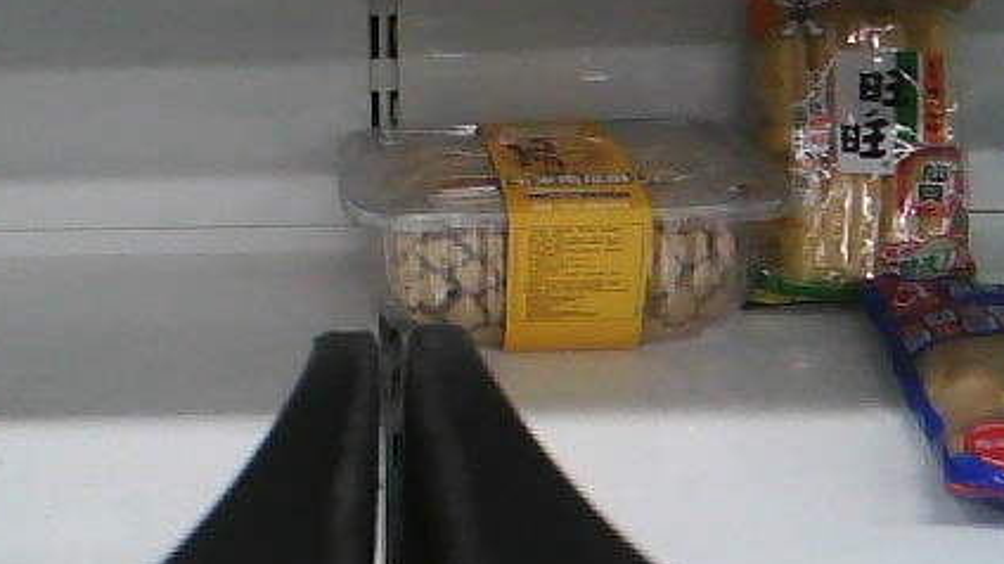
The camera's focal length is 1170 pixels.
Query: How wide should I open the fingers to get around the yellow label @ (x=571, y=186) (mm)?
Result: 72 millimetres.
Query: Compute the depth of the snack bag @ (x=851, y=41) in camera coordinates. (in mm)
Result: 681 millimetres.
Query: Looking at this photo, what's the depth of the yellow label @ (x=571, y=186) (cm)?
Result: 62 centimetres.
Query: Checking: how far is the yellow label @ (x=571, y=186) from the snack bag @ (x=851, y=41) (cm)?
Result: 20 centimetres.
